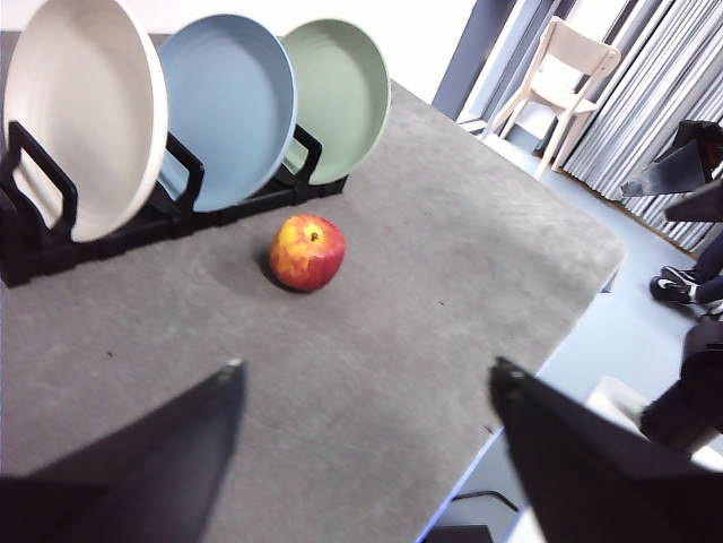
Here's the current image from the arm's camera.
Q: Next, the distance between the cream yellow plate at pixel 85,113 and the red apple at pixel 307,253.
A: About 23.2 cm apart.
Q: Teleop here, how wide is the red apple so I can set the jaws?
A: Looks like 6.9 cm.
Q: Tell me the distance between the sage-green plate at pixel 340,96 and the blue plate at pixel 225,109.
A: About 16.2 cm.
